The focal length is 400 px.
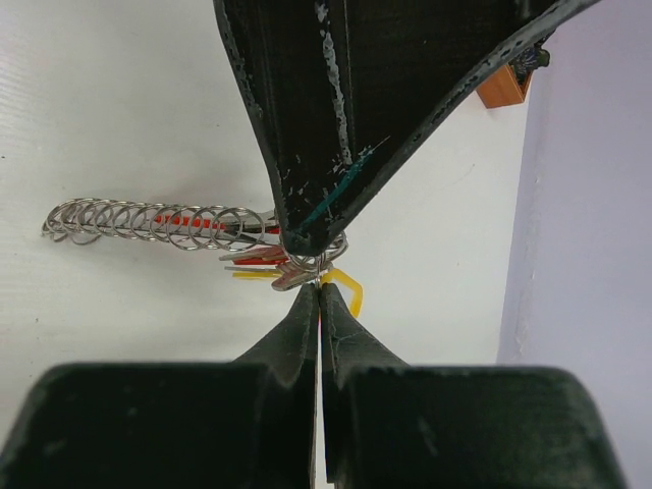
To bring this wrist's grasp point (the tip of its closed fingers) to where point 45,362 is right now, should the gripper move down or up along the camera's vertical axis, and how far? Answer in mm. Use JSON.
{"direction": "down", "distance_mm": 48}

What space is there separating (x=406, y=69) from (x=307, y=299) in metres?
0.070

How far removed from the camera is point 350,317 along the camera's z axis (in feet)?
0.355

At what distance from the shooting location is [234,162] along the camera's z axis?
0.288 m

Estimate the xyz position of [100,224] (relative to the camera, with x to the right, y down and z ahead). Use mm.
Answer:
(-120, -11, 210)

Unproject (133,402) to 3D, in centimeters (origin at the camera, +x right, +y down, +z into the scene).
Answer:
(-1.6, 1.3, 3.2)

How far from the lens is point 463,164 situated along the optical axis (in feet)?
1.646

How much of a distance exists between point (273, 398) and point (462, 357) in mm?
542

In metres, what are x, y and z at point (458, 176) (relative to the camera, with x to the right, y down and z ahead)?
(0.167, -0.087, 0.498)

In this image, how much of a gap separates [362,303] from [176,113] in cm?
23.4

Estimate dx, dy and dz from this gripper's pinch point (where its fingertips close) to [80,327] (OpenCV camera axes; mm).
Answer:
(-140, 30, 79)

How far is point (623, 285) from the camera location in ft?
1.706

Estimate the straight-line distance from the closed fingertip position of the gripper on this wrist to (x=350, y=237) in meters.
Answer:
0.228

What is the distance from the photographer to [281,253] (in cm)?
15.6

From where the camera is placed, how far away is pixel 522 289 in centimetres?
61.7

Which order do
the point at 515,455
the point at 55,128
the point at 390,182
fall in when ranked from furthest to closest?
the point at 390,182 → the point at 55,128 → the point at 515,455

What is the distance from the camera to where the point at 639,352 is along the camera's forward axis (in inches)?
19.64

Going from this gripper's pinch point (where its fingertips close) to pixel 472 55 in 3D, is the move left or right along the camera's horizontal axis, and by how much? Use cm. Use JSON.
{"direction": "right", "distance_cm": 3.2}

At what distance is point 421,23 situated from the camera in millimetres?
83

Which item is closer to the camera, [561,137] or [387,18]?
[387,18]

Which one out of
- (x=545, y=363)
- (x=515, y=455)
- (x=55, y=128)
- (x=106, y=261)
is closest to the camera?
(x=515, y=455)

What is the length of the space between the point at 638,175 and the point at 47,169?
2.126 feet

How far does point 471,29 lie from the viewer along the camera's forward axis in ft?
0.261

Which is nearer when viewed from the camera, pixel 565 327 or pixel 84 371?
pixel 84 371

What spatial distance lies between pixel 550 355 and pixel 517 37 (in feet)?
2.019

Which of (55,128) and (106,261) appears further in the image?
(106,261)
